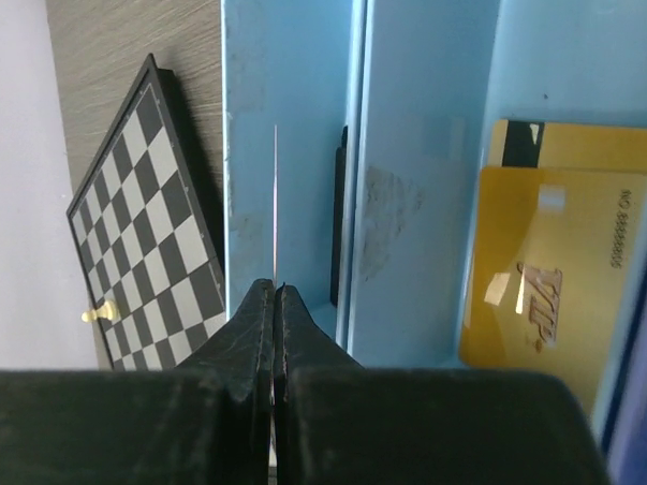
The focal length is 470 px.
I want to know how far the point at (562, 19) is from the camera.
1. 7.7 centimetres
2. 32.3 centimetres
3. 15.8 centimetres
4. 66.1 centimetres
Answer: 3
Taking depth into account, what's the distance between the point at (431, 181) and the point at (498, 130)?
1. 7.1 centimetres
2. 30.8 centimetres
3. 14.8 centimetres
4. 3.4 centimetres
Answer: 4
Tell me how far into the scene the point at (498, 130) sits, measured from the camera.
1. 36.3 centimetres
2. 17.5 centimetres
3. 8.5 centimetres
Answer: 2
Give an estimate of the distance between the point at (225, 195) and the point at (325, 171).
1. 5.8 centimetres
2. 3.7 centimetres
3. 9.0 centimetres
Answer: 1
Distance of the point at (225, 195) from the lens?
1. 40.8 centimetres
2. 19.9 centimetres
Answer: 2
